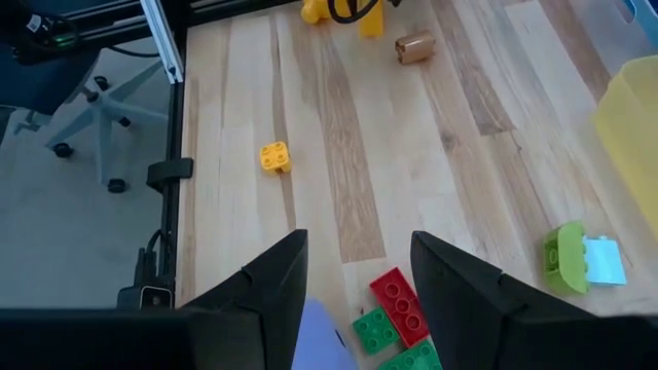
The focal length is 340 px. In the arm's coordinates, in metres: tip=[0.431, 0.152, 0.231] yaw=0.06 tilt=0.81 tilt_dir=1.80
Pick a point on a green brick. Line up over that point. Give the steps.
Green brick: at (373, 327)
Where the gripper would land: (381, 305)
Offset right in the image ≈ -0.008 m
Offset up in the image ≈ -0.019 m
Image right, in the arm's axes = (cos(yaw), sin(yaw)) = (cos(0.06), sin(0.06)) = (0.998, 0.060)
Image up, in the arm's axes = (-sin(yaw), cos(yaw)) = (-0.060, 0.998)
Move = offset right × image right + offset up × image up = -0.008 × (0.998, 0.060) + (-0.019) × (-0.060, 0.998) = (-0.007, -0.019) m
Target = tip + move = (0.431, 0.152) + (-0.007, -0.019) = (0.424, 0.133) m
Length of the move = √((-0.007)² + (-0.019)²) = 0.02025 m
Lined up to begin with (within 0.02 m)? 0.02025 ≥ 0.02, so no
